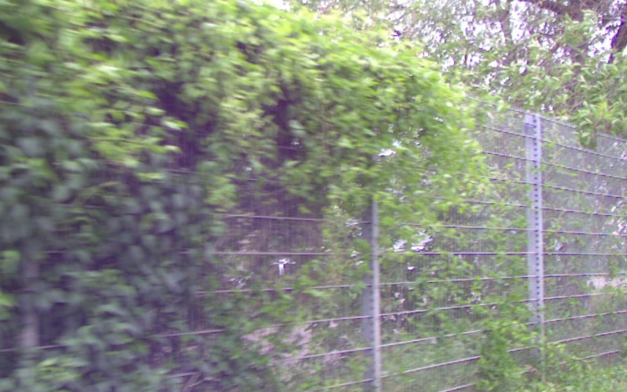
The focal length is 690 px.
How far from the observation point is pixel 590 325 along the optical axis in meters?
7.96

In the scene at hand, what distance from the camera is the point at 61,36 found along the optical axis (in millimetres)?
2542

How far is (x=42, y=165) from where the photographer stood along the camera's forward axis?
9.45 ft

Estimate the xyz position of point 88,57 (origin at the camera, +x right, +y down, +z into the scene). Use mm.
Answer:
(-1008, -602, 2984)

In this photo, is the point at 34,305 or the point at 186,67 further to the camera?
the point at 186,67

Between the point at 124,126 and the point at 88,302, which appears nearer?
the point at 88,302

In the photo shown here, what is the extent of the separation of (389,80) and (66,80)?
2173mm

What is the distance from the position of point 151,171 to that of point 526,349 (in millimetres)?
4408

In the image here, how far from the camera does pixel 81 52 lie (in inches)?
102

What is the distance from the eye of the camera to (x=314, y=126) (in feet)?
13.4

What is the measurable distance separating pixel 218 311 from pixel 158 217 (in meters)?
0.70

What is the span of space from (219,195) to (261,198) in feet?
0.79

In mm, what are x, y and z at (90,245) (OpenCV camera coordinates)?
(-1002, 213, 2965)

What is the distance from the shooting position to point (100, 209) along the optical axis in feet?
10.0

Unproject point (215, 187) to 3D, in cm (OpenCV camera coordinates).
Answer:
(-49, -4, 338)

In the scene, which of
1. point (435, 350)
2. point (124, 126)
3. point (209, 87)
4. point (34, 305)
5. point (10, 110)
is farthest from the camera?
point (435, 350)

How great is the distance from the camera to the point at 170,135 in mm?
3498

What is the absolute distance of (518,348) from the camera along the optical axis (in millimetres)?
6452

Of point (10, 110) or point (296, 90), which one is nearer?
point (10, 110)

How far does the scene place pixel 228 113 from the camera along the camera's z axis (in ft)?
11.1

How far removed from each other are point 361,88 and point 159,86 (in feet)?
5.24

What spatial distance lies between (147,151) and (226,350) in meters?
12.0

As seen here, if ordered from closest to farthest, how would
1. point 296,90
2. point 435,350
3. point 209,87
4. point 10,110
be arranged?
point 10,110 < point 209,87 < point 296,90 < point 435,350
